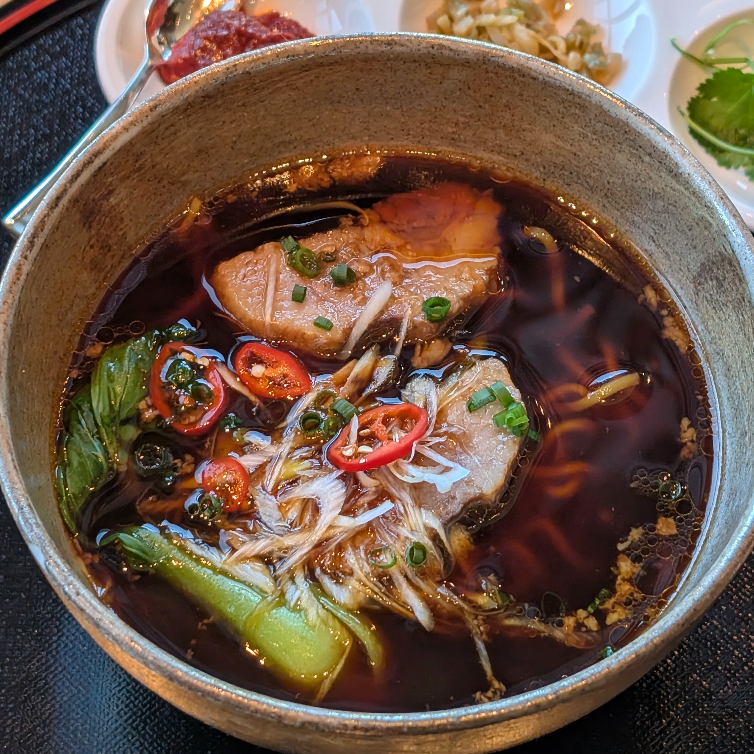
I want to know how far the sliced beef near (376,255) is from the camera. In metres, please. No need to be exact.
0.30 m
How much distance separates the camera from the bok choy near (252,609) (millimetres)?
247 mm
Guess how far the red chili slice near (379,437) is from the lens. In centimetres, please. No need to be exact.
27 cm
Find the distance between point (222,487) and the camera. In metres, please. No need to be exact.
0.26 m
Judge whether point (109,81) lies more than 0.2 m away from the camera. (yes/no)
Yes
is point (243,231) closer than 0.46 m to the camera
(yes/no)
Yes
